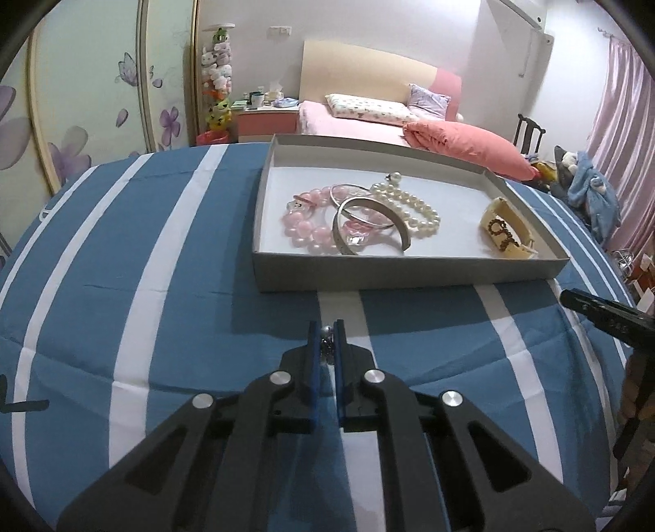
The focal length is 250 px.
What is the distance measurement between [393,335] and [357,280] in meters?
0.042

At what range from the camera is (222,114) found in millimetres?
1529

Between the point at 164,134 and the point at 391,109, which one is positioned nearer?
the point at 164,134

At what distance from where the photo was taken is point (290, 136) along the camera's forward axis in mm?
272

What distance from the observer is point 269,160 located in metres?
0.238

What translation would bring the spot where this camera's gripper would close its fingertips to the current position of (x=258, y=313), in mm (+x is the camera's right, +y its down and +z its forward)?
(-41, -7, 17)

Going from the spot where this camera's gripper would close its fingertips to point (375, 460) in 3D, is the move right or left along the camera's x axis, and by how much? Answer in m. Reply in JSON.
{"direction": "right", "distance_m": 0.024}

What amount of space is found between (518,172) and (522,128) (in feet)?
4.623

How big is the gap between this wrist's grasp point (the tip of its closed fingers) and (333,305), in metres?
0.030

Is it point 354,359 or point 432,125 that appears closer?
point 354,359

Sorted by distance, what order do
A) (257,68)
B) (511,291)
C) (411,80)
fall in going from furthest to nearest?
1. (411,80)
2. (257,68)
3. (511,291)

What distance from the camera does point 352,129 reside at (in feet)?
4.384

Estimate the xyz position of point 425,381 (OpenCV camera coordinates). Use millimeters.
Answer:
(58, 67, 128)

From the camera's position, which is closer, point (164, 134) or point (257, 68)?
point (164, 134)

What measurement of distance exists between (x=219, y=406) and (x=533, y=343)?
223mm

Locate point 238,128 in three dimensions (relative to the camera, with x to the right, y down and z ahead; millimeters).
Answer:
(-655, -1019, 1571)

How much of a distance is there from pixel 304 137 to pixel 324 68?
6.169 ft

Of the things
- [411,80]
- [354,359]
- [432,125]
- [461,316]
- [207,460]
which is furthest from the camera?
[411,80]

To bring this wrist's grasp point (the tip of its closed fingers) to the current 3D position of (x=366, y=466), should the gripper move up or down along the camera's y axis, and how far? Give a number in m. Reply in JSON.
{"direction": "down", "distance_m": 0.063}

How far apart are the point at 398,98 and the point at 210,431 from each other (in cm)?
235.9

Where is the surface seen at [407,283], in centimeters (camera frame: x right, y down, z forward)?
(5.5, 1.1, 16.7)

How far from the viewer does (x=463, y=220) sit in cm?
25.3

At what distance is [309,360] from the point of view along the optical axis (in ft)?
0.298

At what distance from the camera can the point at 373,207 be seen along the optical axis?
208 millimetres

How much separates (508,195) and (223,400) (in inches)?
15.54

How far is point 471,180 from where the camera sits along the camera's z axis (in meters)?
0.326

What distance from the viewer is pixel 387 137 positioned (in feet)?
4.401
